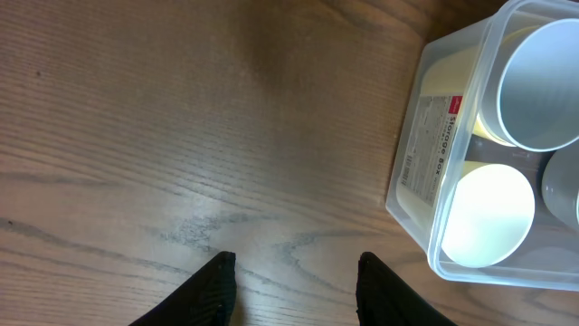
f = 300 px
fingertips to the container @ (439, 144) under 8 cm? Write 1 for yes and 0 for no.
0
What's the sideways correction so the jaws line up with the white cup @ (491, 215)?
right: 14.3 cm
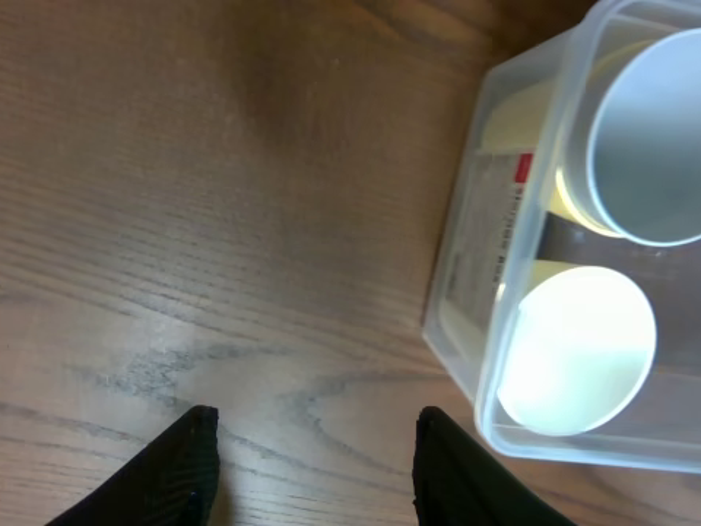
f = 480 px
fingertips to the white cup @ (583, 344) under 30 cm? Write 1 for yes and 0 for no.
1
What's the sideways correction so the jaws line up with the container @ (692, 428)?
right: 28.2 cm
